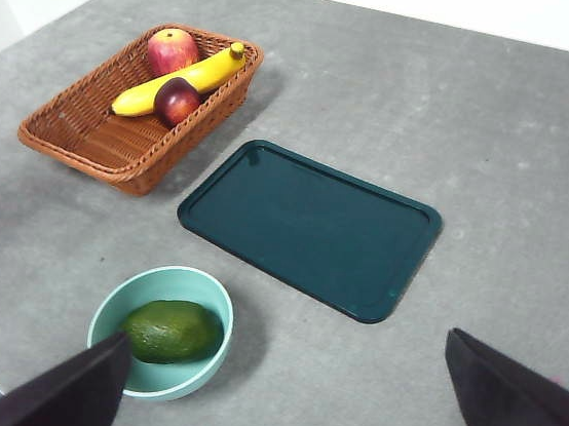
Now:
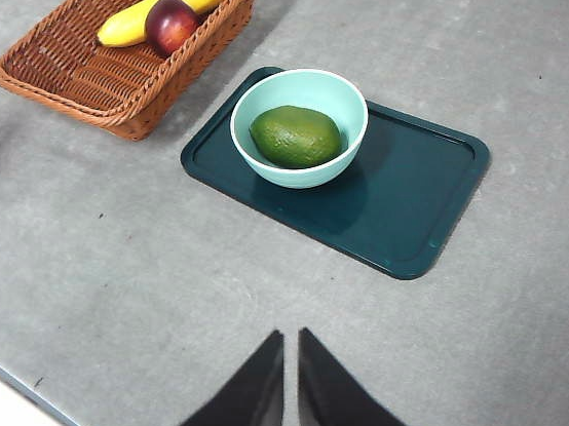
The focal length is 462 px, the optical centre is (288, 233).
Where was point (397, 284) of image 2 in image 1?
[361, 327]
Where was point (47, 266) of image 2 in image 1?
[50, 301]
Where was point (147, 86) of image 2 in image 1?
[153, 151]
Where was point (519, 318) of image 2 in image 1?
hidden
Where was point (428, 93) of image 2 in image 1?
[393, 169]
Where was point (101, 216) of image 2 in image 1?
[102, 259]
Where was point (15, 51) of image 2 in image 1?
[39, 115]
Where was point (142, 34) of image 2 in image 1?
[151, 107]
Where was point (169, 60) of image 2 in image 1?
[174, 130]
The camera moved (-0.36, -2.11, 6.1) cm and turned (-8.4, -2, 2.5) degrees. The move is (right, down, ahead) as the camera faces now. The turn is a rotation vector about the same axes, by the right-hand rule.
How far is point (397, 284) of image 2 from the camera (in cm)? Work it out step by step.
In image 1: (361, 327)
Lens distortion: small
Corrected for the turn = (361, 327) rotated by (8.4, 2, -2.5) degrees = (379, 255)
Disparity in y = 255 - 284 = -29 px
Pixels from centre = 255 - 233 = 22 px
Depth = (focal length * move down - pixels from centre * move ahead) / disparity = (462 * (-2.11) - 22 * 6.1) / (-29) = (-974.82 - 134.2) / (-29) = -1109.02 / (-29) = 38.2 cm
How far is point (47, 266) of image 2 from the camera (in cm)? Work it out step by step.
In image 1: (50, 301)
Lens distortion: small
Corrected for the turn = (50, 301) rotated by (8.4, 2, -2.5) degrees = (74, 242)
Disparity in x = 74 - 47 = 27 px
Pixels from centre = 74 - 288 = -214 px
Depth = (focal length * move right - pixels from centre * move ahead) / disparity = (462 * (-0.36) - (-214) * 6.1) / 27 = (-166.32 - (-1305.4)) / 27 = 1139.08 / 27 = 42.2 cm
